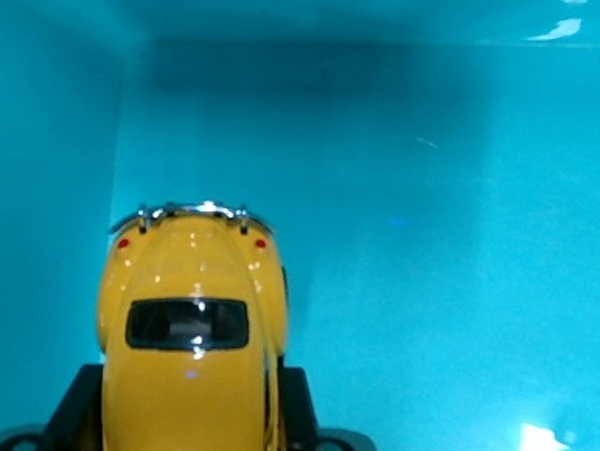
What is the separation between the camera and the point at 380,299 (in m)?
0.198

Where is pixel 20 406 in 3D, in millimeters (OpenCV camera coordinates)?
(-82, 54, 173)

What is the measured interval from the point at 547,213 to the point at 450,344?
0.162 feet

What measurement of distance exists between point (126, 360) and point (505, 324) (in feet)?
0.383

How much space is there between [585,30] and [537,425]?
118mm

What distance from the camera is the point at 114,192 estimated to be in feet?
0.695

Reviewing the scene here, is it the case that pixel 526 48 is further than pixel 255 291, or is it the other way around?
pixel 526 48

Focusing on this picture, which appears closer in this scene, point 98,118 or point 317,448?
point 317,448

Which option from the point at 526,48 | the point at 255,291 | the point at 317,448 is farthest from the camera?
the point at 526,48

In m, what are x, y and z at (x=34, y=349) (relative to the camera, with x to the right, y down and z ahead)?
(-0.081, 0.038, 0.178)

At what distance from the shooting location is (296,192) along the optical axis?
0.657 feet

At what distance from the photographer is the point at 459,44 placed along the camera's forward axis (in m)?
0.190

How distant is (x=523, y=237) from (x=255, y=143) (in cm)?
8.8

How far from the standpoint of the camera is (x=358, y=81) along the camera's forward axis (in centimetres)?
19.6

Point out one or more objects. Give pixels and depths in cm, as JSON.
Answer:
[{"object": "car", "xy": [188, 375], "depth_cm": 13.3}]

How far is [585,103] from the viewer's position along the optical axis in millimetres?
185

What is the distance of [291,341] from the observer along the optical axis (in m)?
0.202

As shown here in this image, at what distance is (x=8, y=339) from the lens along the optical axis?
6.51 inches
